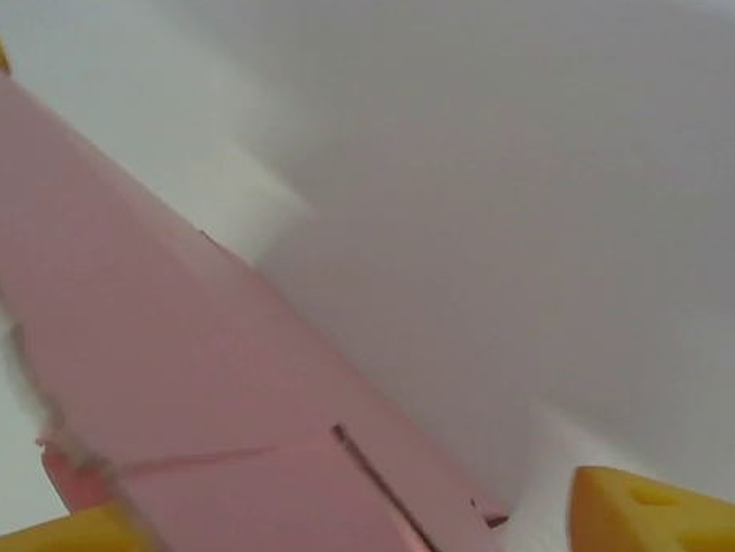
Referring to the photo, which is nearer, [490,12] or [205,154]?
[490,12]

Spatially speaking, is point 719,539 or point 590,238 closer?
point 719,539

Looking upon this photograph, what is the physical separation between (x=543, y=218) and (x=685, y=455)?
0.090 metres

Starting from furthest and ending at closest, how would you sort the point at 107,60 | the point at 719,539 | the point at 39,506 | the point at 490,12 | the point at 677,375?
the point at 107,60, the point at 39,506, the point at 490,12, the point at 677,375, the point at 719,539

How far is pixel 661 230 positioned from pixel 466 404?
89 mm

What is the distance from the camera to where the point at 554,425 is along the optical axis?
0.204 meters

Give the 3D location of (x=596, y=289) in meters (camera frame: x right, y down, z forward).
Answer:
(0.077, 0.005, 0.208)

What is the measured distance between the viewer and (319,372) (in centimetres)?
24.8

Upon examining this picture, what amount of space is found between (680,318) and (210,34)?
274 mm

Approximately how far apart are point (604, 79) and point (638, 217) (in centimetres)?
5.6

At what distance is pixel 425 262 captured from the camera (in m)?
0.242

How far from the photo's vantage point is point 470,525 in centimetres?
20.6

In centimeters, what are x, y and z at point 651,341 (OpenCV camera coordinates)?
(9.1, 2.1, 19.6)

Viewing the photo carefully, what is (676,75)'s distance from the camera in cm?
21.4

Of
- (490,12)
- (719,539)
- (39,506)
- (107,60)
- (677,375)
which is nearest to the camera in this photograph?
(719,539)

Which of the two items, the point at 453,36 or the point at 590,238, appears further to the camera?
the point at 453,36

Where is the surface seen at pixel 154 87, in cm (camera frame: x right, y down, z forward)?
(-11.7, -10.4, 35.0)

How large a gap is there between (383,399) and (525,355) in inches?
2.19

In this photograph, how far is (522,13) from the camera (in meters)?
0.251

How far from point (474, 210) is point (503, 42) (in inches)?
2.87

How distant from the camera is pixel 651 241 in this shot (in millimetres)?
204

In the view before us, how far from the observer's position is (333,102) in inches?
11.26

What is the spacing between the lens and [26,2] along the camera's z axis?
0.441 meters
